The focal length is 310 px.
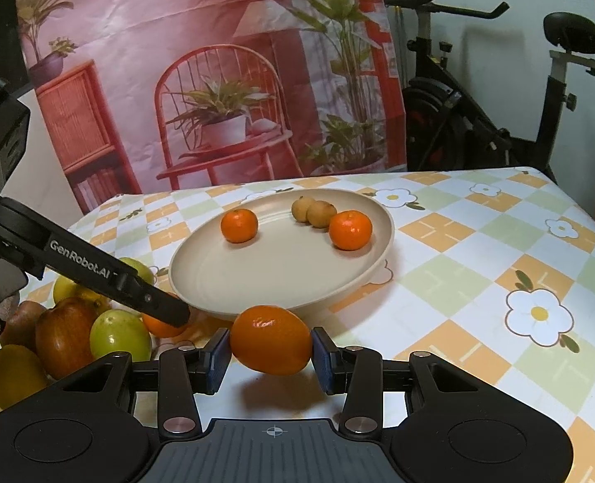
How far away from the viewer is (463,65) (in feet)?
3.562

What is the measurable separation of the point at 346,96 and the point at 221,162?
50.4 centimetres

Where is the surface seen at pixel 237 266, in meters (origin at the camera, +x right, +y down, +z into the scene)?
(-0.054, 0.022, 0.277)

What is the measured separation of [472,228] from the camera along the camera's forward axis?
0.858 ft

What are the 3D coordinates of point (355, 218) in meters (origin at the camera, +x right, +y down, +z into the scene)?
(0.048, -0.020, 0.253)

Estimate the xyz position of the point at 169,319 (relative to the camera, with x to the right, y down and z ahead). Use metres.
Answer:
(-0.084, 0.051, 0.187)

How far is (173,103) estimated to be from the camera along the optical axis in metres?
0.801

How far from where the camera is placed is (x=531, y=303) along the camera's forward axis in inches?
6.59

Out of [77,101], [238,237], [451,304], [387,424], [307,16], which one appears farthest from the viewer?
[307,16]

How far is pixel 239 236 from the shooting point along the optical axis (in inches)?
11.79

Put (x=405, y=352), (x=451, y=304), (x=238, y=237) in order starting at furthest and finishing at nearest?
(x=238, y=237) > (x=451, y=304) > (x=405, y=352)

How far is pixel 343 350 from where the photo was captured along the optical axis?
10.3 cm

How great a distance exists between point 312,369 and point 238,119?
34.98 inches

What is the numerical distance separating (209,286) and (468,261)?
0.218 metres

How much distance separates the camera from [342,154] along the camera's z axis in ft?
3.631

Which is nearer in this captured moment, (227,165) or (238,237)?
(238,237)

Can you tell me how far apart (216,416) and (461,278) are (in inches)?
7.58

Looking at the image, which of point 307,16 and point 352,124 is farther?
point 352,124

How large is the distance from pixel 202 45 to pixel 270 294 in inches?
33.84

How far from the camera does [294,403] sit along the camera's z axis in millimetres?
152

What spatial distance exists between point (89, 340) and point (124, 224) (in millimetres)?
331

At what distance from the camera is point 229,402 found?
0.517 ft
